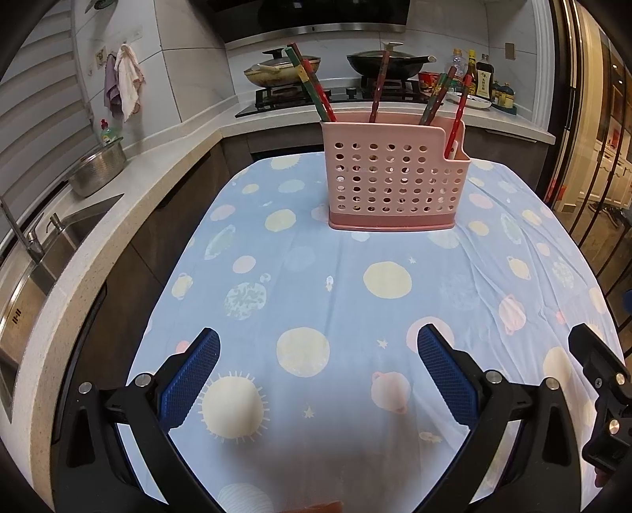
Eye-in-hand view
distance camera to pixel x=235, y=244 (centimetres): 32.8
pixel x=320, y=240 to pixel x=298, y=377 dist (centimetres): 17.6
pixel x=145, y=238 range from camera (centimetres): 40.5
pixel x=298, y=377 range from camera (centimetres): 19.6
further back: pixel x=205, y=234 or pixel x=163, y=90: pixel x=163, y=90
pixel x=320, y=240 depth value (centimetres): 31.5
